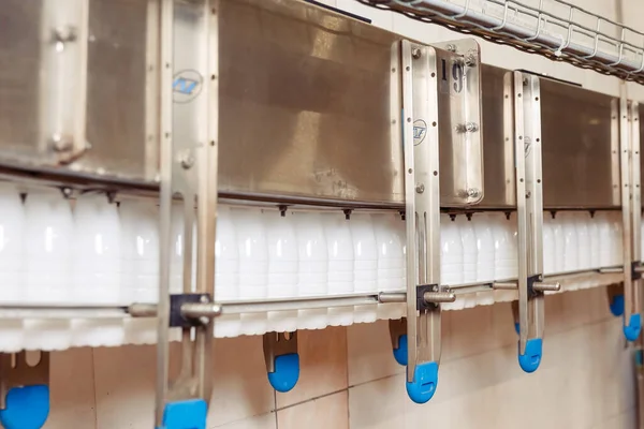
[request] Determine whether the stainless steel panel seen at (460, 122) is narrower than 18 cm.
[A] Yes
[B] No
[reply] [A] Yes
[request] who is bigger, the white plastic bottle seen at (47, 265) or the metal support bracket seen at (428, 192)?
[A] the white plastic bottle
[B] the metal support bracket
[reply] [B] the metal support bracket
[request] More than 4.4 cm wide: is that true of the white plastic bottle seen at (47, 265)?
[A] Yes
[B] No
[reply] [A] Yes
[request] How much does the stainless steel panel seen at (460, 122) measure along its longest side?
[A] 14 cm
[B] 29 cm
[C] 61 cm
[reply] [B] 29 cm
